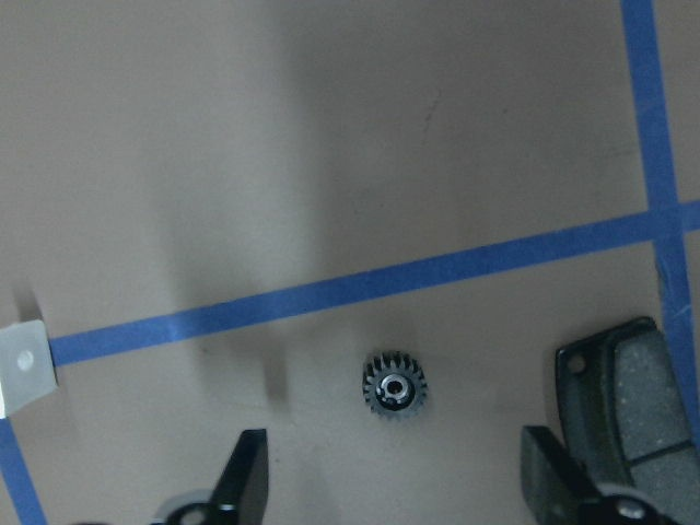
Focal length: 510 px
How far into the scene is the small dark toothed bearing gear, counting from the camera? 17.4 cm
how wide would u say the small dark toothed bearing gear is 2.2 cm
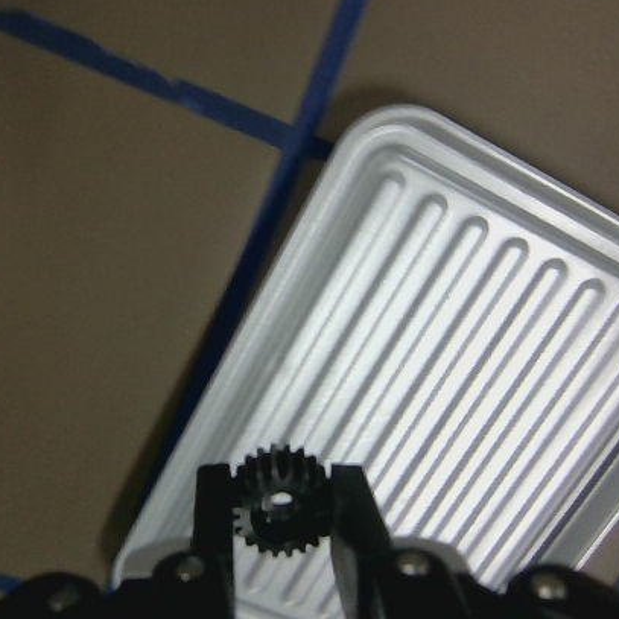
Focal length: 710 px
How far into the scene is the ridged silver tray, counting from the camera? 29.7 cm
